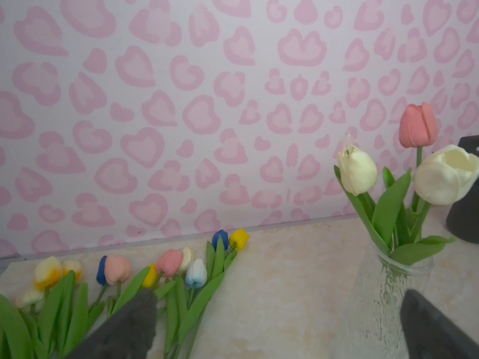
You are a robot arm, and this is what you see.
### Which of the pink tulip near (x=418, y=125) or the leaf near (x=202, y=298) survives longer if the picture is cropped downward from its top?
The leaf

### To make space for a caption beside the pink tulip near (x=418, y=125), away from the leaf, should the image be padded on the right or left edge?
Right

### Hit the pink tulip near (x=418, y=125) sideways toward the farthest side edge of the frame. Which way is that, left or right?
Left

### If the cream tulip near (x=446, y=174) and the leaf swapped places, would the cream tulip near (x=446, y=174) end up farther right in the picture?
No

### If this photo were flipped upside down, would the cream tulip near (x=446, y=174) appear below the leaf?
Yes

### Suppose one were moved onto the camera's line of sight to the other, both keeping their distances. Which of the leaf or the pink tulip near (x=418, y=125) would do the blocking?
The pink tulip

